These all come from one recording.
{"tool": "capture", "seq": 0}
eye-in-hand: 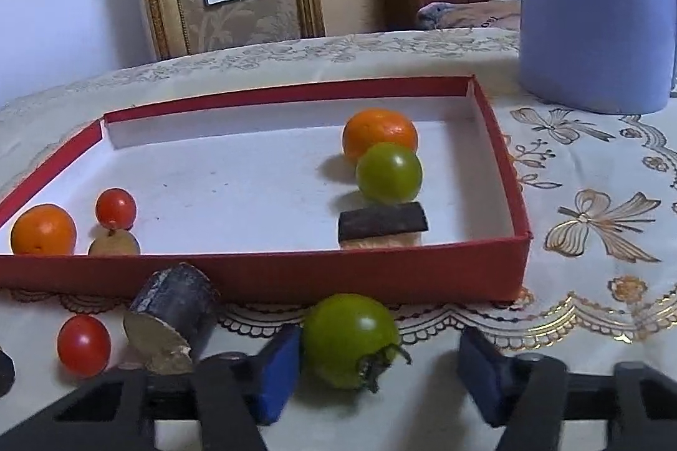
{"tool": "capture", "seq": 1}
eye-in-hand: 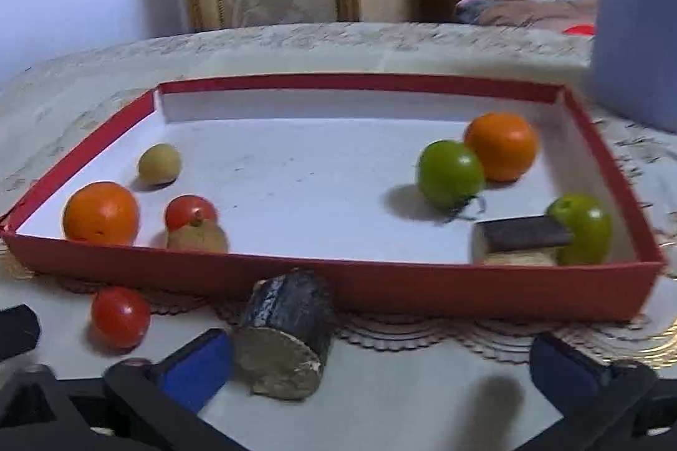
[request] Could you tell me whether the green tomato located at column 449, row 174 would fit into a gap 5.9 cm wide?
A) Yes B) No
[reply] A) Yes
